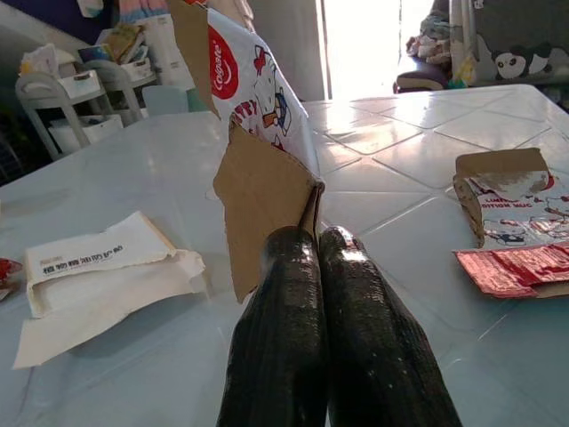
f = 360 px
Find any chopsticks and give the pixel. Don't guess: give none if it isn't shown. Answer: none
